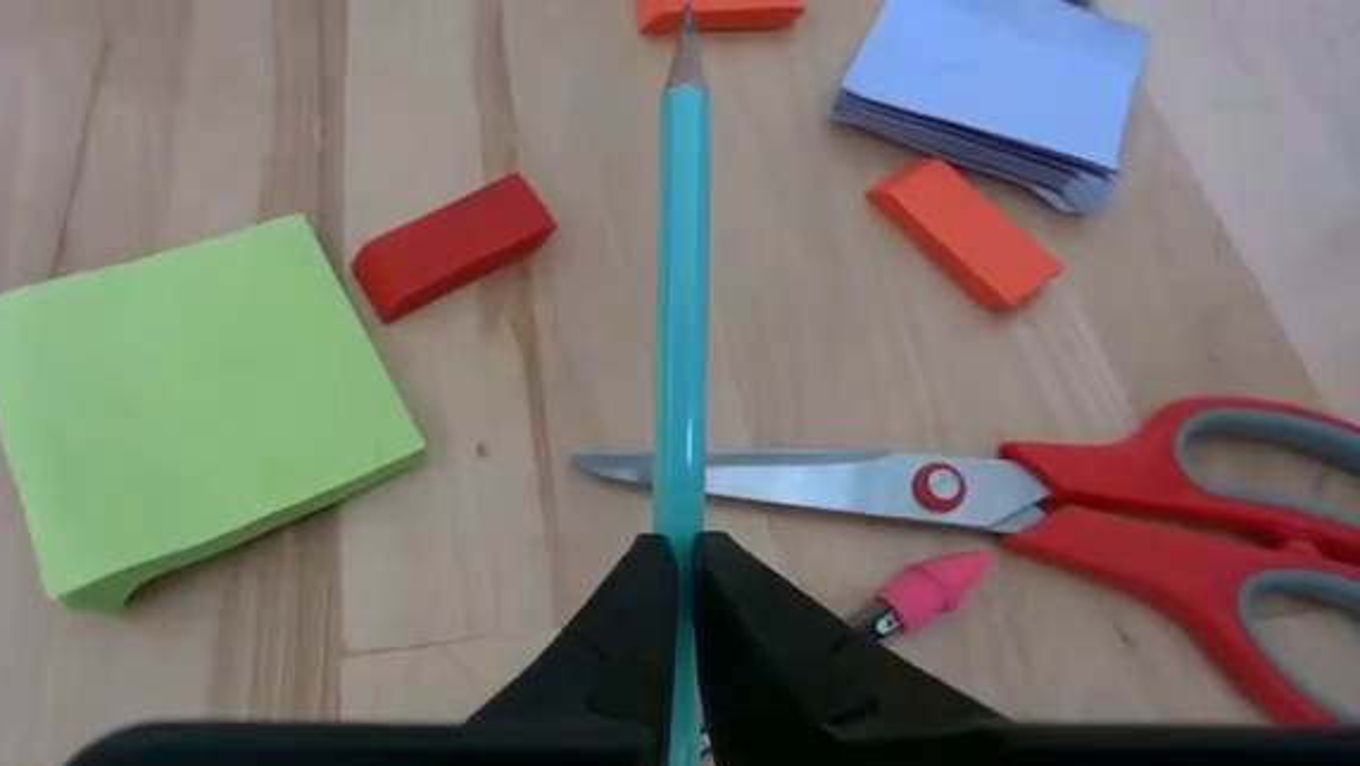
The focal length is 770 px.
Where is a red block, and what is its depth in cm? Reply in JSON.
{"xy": [452, 243], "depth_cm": 19.1}
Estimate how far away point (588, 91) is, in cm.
22.1
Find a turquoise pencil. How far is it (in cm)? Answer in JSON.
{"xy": [681, 286], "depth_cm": 10.8}
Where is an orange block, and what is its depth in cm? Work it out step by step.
Location: (966, 231)
Edge pixels: (898, 170), (1033, 296)
Size in the image = sqrt((1033 - 898)**2 + (296 - 170)**2) = 185 px
True size ~ 4.8 cm
Depth = focal length * true size / size in the image = 770 * 4.8 / 185 = 20.0 cm
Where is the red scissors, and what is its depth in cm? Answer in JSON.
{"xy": [1075, 512], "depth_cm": 16.4}
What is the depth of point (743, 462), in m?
0.172
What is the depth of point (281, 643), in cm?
15.8
